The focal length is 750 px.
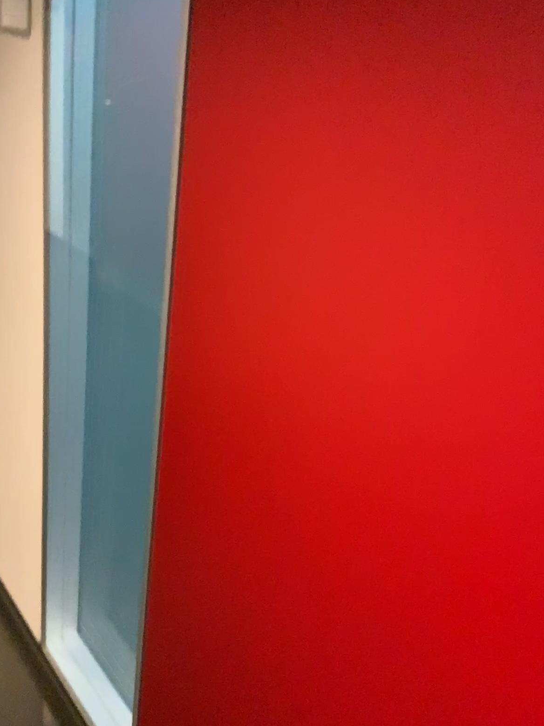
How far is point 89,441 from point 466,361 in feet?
3.81

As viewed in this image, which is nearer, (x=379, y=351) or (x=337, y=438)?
(x=379, y=351)

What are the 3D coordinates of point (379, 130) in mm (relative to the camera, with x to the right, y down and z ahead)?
(107, -230, 737)

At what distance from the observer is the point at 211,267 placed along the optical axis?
3.31 ft

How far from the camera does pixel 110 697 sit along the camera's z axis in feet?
5.66

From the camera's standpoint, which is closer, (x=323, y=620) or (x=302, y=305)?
(x=302, y=305)

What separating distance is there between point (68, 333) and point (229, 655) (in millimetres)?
733

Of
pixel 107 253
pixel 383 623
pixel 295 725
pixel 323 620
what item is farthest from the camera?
pixel 107 253

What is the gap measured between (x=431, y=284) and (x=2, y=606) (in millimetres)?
1823

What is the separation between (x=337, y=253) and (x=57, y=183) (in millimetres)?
796

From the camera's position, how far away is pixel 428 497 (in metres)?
0.77

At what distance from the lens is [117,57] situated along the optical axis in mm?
1335

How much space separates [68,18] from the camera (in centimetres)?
131

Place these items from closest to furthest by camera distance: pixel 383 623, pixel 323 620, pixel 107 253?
1. pixel 383 623
2. pixel 323 620
3. pixel 107 253

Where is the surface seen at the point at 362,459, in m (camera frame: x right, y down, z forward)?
(0.10, 0.11, 0.84)

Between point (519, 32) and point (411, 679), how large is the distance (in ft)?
2.17

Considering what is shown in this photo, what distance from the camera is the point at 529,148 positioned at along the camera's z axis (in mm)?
614

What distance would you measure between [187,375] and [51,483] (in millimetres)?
744

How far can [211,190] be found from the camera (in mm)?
977

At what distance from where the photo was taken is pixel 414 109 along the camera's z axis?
700 millimetres

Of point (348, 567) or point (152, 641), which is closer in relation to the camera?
point (348, 567)

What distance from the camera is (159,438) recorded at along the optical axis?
119cm

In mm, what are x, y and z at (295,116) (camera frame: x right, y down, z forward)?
(27, -275, 829)
